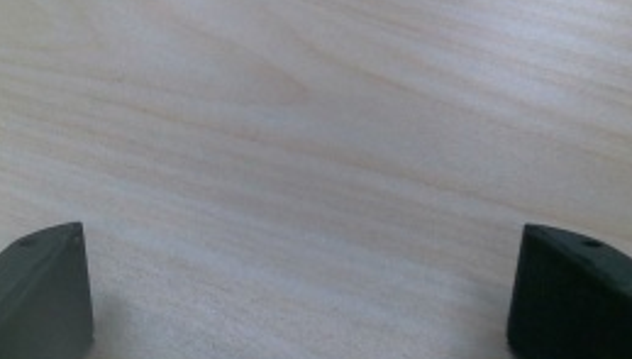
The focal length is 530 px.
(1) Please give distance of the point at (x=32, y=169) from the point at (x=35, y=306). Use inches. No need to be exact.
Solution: 2 in
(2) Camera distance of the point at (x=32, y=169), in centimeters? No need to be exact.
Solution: 11 cm
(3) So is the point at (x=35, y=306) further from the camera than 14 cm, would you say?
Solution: no
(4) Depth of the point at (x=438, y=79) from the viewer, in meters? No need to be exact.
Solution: 0.14 m
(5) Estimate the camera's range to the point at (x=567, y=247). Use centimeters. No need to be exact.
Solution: 8 cm
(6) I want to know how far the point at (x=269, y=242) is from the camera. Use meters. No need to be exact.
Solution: 0.11 m
